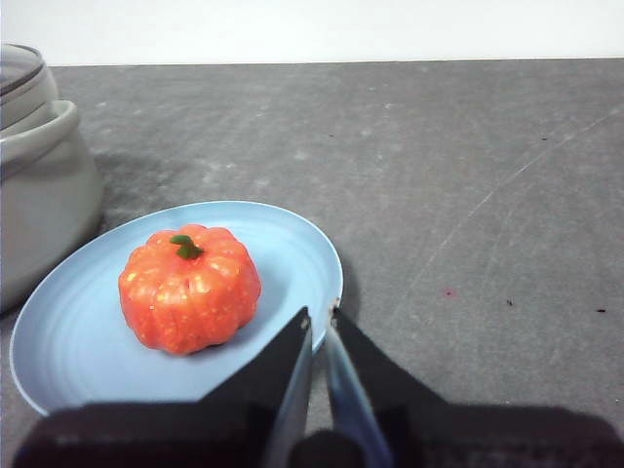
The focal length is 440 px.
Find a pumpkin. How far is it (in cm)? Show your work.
Pixel: (191, 289)
Endpoints: (122, 310), (255, 265)
Size in pixels = √((255 - 122)² + (310 - 265)²) = 140 px
True size ≈ 7.7 cm
Depth = focal length × true size / size in pixels = 440 × 7.7 / 140 = 24.2 cm
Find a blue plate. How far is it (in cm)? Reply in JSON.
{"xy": [67, 331], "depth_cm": 28.1}
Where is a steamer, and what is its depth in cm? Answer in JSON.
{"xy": [39, 185], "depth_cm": 28.1}
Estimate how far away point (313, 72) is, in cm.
69.5
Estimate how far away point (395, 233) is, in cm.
34.7
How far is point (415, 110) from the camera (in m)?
0.541
